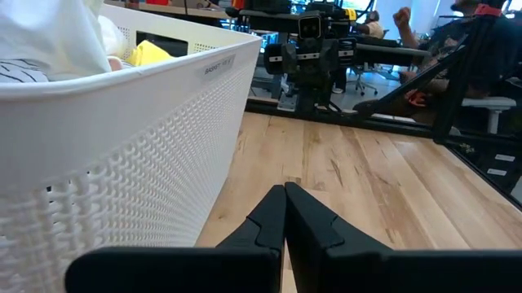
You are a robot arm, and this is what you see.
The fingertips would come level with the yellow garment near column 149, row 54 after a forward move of 0.27 meters.
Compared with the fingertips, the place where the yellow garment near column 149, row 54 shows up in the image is higher.
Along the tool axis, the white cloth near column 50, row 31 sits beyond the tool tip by 0.09 meters.
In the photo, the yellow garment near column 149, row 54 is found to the left of the gripper.
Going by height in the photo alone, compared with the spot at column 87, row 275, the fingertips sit higher.
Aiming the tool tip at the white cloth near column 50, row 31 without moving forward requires 0.15 meters to the left and 0.07 meters up.
